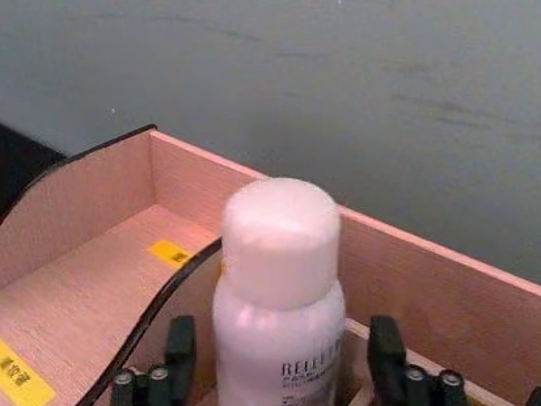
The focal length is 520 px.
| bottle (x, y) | x=278, y=309 |
